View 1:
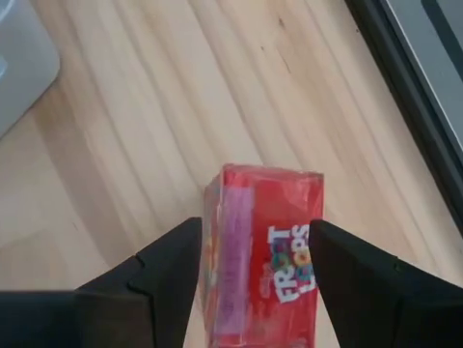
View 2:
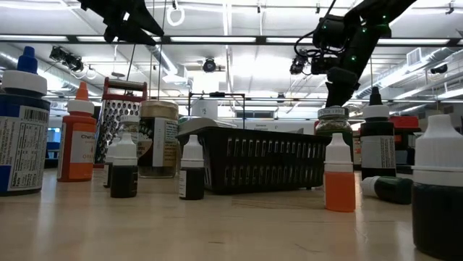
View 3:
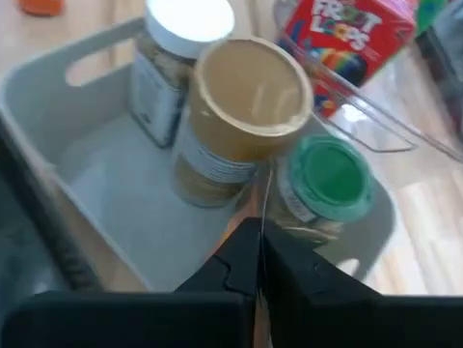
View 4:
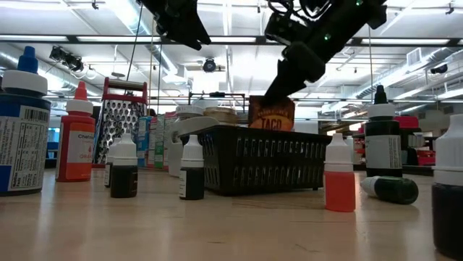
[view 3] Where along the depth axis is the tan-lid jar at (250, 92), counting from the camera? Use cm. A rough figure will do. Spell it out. Fifteen centimetres
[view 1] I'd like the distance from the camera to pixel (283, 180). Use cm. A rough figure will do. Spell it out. Twelve centimetres
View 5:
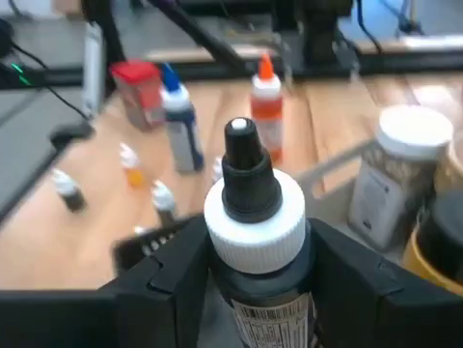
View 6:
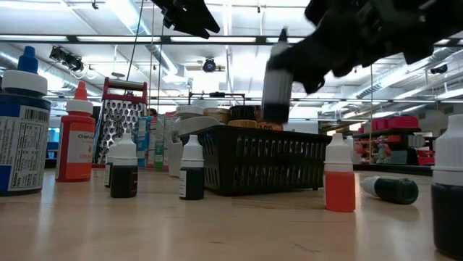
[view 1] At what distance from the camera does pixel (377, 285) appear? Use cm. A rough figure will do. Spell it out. Six centimetres
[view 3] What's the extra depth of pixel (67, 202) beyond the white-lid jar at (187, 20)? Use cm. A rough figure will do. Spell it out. Five centimetres
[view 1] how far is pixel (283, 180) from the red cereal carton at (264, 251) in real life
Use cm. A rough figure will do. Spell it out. Three centimetres
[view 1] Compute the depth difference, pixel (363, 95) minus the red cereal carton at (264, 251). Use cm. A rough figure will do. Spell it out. Fifteen centimetres
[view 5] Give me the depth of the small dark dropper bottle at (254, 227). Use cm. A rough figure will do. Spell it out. Eight centimetres
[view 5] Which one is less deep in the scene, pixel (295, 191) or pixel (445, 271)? Pixel (295, 191)
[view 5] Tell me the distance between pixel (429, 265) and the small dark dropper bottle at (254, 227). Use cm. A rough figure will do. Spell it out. Twelve centimetres
